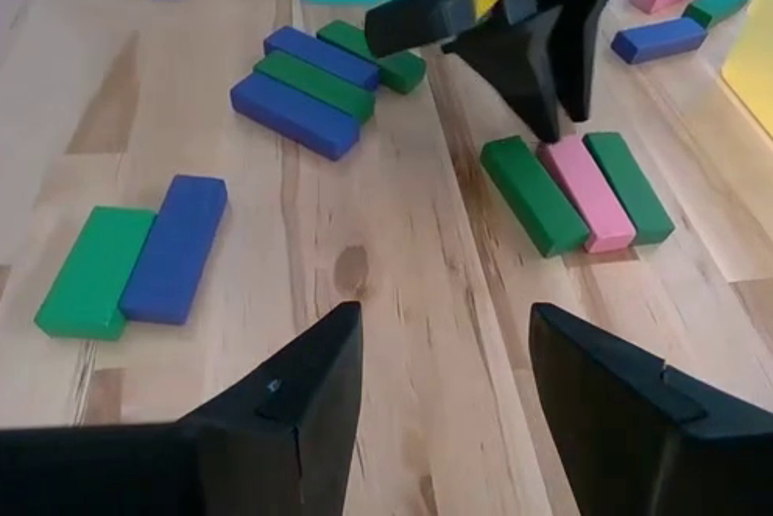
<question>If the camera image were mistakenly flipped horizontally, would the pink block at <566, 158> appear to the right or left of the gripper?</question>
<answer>left</answer>
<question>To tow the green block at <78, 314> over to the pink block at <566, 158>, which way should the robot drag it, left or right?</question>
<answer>right</answer>
